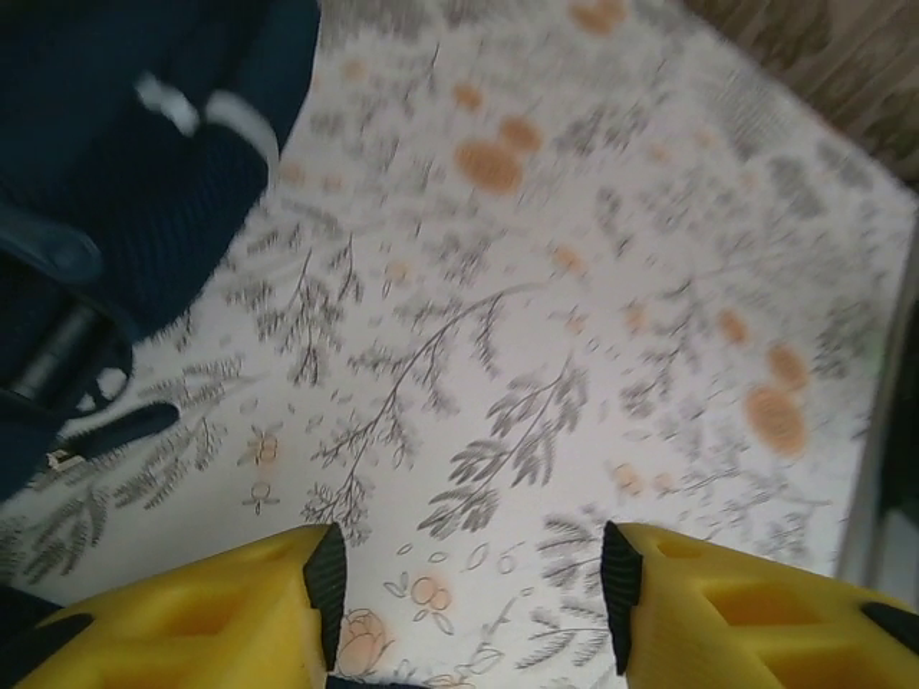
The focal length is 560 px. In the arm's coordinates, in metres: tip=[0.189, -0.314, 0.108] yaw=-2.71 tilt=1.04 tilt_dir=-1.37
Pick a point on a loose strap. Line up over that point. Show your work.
Loose strap: at (122, 428)
Where the gripper would land: (357, 613)
Offset right in the image ≈ -0.081 m
Offset up in the image ≈ 0.052 m
Image right, in the arm's axes = (cos(yaw), sin(yaw)) = (cos(-2.71), sin(-2.71)) = (-0.908, -0.418)
Image up, in the arm's axes = (-sin(yaw), cos(yaw)) = (0.418, -0.908)
Move = offset right · image right + offset up · image up = -0.081 · (-0.908, -0.418) + 0.052 · (0.418, -0.908) = (0.095, -0.013) m
New position = tip + move = (0.189, -0.314) + (0.095, -0.013) = (0.284, -0.327) m
Distance to move = √(0.095² + (-0.013)²) = 0.096 m
Lined up to begin with (within 0.02 m)? 0.096 ≥ 0.02, so no
